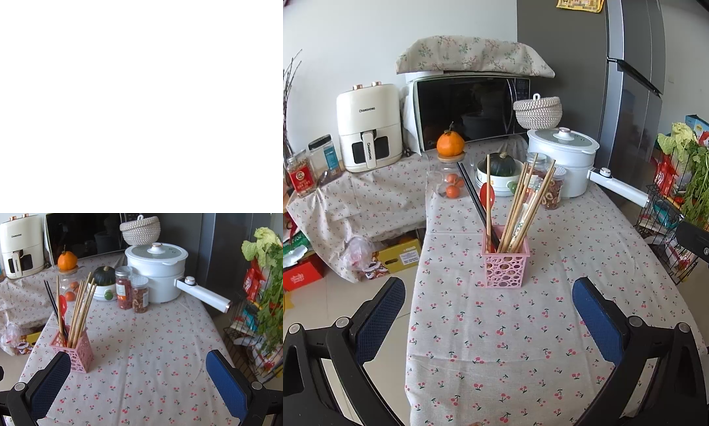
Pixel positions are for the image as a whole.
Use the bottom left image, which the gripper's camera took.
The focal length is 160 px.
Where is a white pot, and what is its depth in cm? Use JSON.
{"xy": [157, 270], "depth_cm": 51.8}
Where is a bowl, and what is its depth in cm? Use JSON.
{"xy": [104, 291], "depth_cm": 58.2}
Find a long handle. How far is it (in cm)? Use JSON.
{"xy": [204, 296], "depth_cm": 48.5}
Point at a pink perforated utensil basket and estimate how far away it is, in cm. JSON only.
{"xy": [74, 351], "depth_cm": 31.3}
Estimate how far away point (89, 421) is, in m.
0.26
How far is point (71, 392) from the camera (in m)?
0.32
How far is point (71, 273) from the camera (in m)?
0.58
